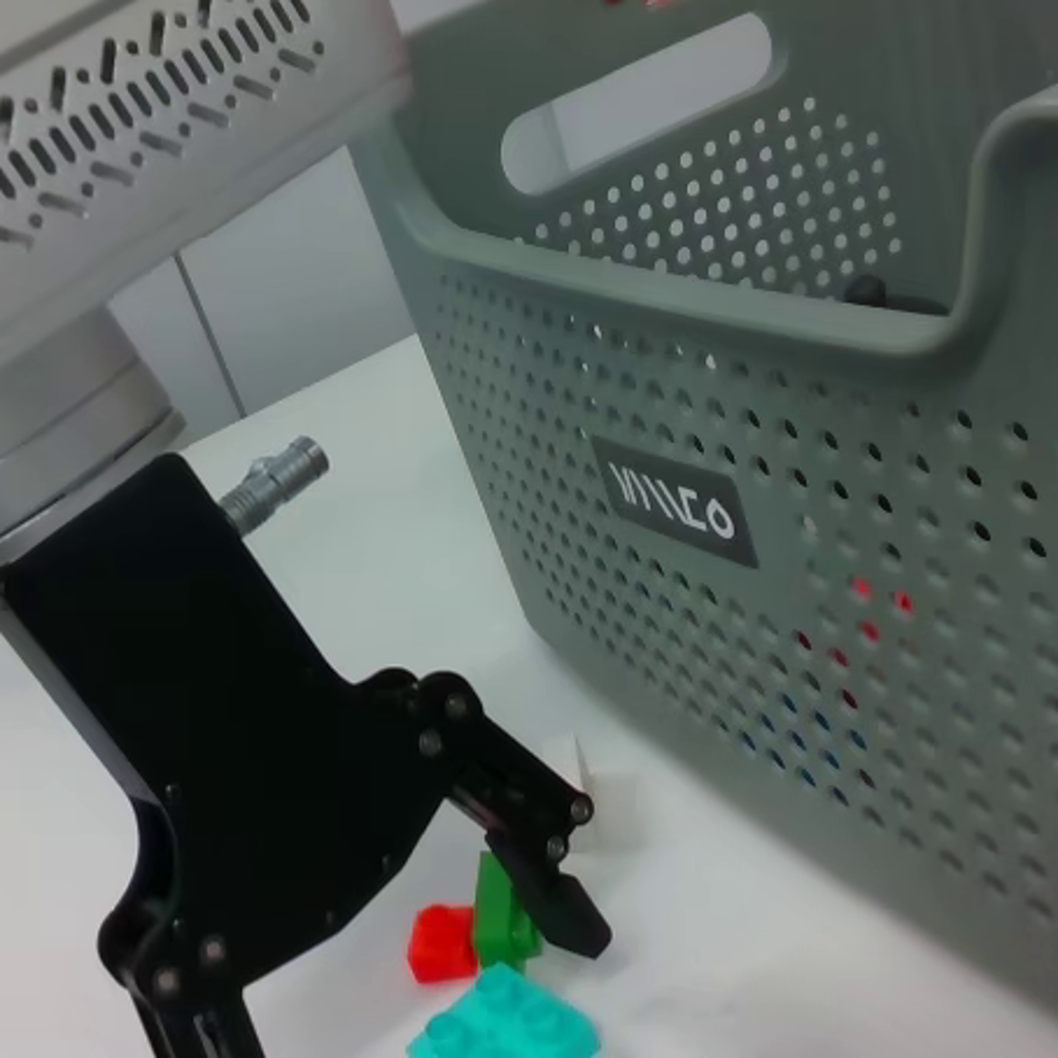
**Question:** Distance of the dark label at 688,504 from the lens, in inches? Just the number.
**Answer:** 12

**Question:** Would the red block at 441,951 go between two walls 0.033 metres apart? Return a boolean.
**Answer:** true

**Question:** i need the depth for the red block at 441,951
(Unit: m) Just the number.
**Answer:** 0.35

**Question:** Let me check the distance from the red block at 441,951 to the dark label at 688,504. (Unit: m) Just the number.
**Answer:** 0.13

